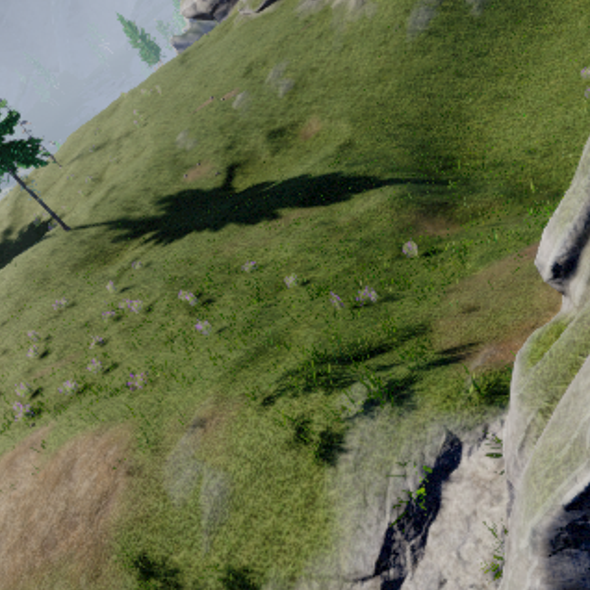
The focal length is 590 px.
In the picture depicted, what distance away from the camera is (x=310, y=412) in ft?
44.2

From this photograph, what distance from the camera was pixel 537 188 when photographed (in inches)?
888

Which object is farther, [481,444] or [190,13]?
[190,13]

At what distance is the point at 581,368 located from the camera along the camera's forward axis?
5.77 m

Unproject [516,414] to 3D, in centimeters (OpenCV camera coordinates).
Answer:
(252, 133, 685)

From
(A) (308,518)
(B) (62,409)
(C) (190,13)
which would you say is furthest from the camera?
(C) (190,13)

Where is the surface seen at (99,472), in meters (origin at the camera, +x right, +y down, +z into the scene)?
(-5.21, 4.65, 16.37)

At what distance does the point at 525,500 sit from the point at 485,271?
1206 centimetres

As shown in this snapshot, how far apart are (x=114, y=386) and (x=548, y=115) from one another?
21.3 metres

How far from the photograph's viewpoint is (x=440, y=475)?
10745mm

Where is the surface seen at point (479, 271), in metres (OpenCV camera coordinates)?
(5.50, -0.74, 17.59)

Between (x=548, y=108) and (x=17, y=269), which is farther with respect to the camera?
(x=17, y=269)

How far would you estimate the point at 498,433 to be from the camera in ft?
34.4

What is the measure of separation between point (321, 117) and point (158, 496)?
24901mm

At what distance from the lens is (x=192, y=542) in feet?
45.4

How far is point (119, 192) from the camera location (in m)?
38.4

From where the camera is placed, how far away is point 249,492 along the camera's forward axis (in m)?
13.5

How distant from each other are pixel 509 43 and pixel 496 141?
727 centimetres

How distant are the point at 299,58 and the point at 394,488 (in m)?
33.3

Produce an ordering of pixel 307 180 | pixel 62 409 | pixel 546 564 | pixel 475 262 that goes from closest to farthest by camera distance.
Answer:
pixel 546 564 < pixel 475 262 < pixel 62 409 < pixel 307 180

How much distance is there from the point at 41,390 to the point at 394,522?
1779 cm

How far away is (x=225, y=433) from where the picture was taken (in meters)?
14.8

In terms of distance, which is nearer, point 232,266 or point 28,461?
point 28,461
